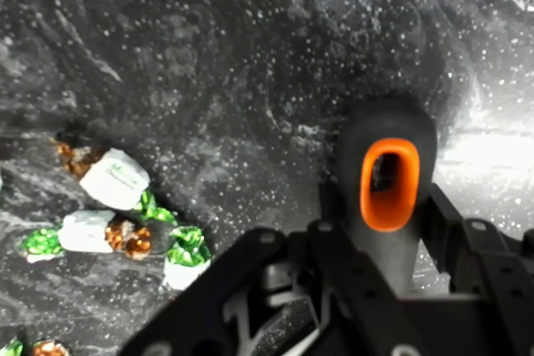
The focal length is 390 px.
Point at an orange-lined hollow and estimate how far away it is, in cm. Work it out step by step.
Position in the image: (386, 206)
Opposite edges: (361, 182), (417, 187)
Apparent span = sqrt((417 - 361)^2 + (187 - 182)^2) = 56 px
Actual span ≈ 2.1 cm
Distance from the camera = focal length * actual span / apparent span = 390 * 2.1 / 56 = 14.6 cm
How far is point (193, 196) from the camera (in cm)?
17.7
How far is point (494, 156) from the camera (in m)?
0.164
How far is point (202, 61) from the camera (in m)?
0.146
